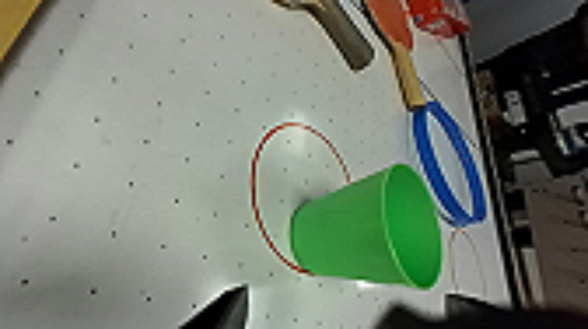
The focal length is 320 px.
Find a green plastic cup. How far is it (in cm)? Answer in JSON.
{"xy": [365, 232], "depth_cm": 18.0}
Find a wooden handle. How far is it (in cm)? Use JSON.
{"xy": [414, 99], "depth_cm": 44.7}
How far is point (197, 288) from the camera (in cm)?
17.6
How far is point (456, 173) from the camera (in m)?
0.541
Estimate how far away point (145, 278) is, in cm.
15.9
